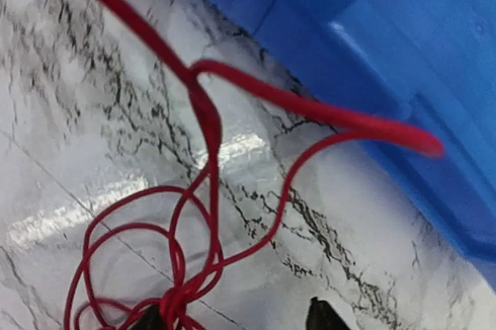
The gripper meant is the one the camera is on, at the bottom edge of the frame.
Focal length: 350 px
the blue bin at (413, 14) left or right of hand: right
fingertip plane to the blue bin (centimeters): 8.9
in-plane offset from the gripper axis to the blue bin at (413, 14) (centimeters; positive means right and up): [8.1, 8.0]
